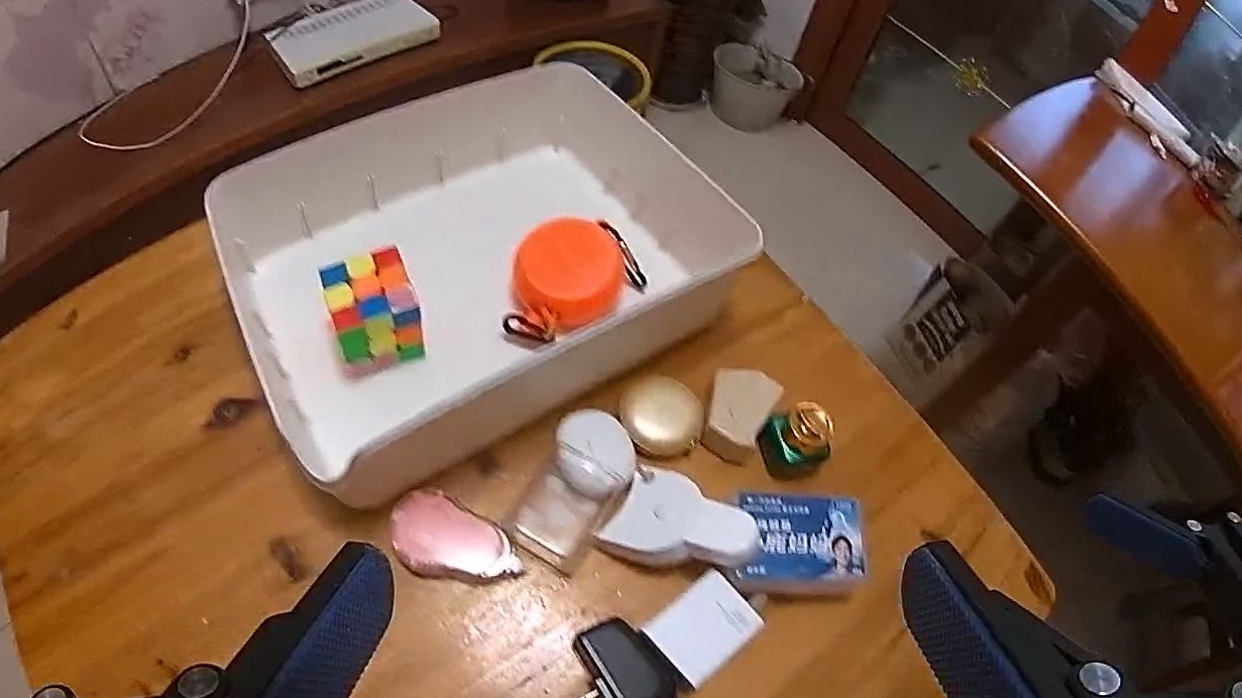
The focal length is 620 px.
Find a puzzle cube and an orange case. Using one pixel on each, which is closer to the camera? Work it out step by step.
Puzzle cube: pixel (371, 313), depth ≈ 34.1 cm
Orange case: pixel (565, 285), depth ≈ 39.9 cm
Compare the depths: 34.1 < 39.9
Answer: puzzle cube
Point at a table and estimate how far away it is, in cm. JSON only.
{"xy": [134, 504], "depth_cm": 29.3}
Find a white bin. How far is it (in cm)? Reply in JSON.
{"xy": [465, 402], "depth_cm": 29.6}
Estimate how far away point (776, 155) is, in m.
1.690
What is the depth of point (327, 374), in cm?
37.2
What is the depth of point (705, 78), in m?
1.656
